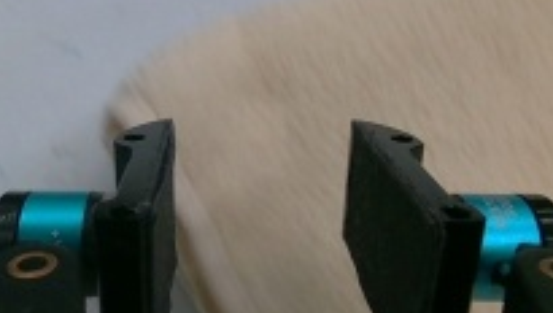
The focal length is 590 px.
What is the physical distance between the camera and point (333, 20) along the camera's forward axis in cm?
14.9

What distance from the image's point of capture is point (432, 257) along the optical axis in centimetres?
7.6

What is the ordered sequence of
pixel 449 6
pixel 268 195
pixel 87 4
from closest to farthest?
pixel 268 195 → pixel 449 6 → pixel 87 4

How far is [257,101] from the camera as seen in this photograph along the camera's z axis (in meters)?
0.139

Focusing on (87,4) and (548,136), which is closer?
(548,136)

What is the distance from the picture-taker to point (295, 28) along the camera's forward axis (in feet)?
0.481

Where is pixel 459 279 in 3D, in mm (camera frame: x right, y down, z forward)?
(23, 15, 77)

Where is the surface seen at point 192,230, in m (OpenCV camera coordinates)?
(-0.019, 0.016, 0.127)

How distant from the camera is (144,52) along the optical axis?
17.3 centimetres

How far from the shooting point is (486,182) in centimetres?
14.3

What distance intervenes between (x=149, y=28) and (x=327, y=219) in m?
0.088

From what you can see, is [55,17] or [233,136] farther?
[55,17]

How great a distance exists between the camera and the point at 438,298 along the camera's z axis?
0.255 feet

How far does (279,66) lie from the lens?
0.143 metres

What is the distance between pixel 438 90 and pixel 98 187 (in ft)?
0.293

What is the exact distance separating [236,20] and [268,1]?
47 mm

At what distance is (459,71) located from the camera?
15.2 cm

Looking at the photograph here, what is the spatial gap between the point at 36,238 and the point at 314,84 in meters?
0.083

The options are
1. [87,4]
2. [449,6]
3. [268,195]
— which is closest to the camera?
[268,195]

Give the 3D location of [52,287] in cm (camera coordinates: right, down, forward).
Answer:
(-2.5, 1.5, 6.3)

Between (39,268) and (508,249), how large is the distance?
0.060 meters

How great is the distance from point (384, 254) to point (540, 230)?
21 millimetres

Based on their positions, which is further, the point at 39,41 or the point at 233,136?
the point at 39,41
